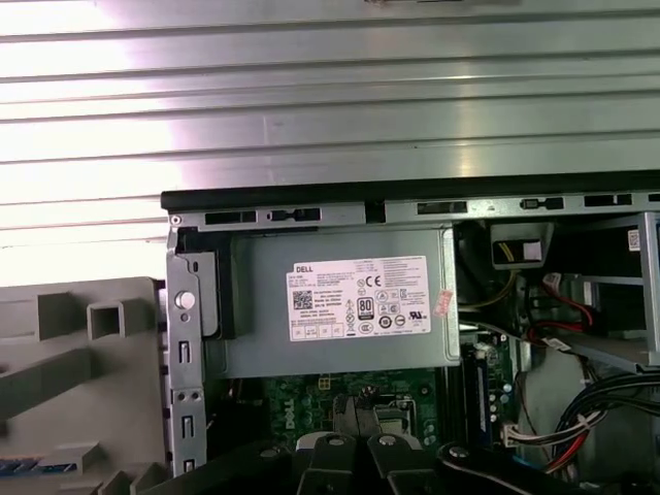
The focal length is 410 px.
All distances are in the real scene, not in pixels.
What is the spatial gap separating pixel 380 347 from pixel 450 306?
4.5 centimetres

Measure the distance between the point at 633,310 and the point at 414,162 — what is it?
21.1 centimetres

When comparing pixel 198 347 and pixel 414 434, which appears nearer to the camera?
pixel 198 347

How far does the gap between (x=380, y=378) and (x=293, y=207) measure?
212 millimetres

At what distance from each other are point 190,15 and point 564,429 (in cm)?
49.0

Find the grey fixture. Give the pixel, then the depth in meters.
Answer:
(62, 413), 0.366 meters

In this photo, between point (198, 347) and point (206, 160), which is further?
point (206, 160)

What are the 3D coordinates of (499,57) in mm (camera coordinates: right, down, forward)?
(165, -189, 391)

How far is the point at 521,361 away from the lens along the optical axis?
0.37 metres

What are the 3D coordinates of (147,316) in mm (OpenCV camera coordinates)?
(-164, 57, 371)

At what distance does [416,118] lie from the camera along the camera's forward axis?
0.39 meters

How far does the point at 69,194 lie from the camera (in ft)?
1.24

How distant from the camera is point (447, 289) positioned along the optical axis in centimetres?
22.5

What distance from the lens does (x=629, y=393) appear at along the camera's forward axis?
30.3 cm

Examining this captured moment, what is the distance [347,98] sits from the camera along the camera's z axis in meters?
0.39

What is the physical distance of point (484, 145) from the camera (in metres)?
0.39

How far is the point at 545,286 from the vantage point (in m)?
0.32

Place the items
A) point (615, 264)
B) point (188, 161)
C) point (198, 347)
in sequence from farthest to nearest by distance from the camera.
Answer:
point (188, 161) → point (615, 264) → point (198, 347)
